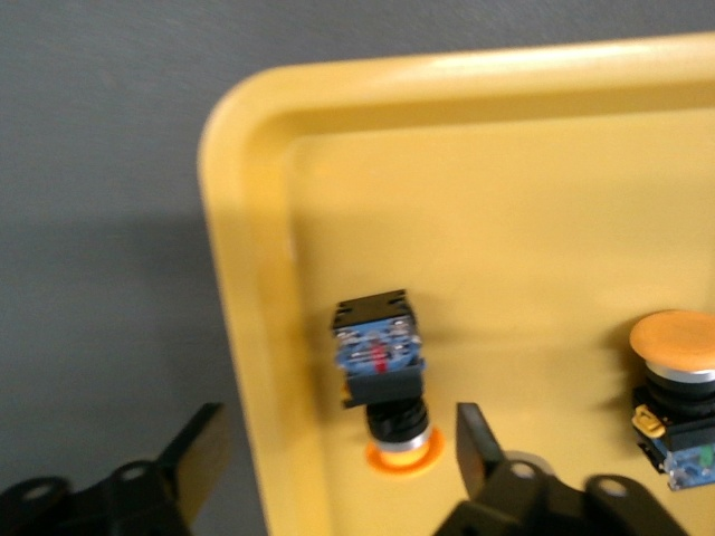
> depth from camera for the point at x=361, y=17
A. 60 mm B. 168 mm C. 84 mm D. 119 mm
B
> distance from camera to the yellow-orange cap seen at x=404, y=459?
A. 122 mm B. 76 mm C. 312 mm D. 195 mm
D
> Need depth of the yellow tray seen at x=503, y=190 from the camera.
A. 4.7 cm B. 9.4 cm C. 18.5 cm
C
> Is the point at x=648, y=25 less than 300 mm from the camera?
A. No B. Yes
B
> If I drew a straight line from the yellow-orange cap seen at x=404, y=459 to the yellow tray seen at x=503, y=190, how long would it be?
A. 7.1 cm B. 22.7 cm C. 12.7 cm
C
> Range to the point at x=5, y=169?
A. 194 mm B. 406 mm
A
